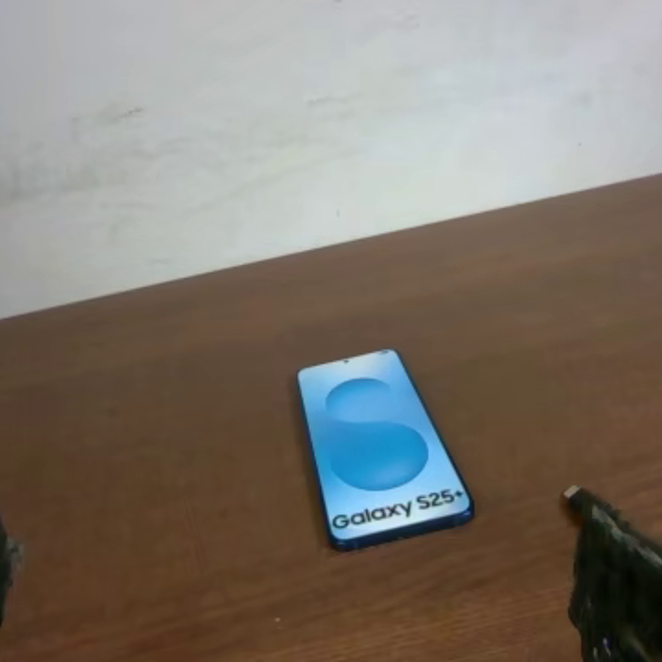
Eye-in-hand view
What direction, left or right, puts the gripper in line with the phone at 394,490?
Answer: Right.
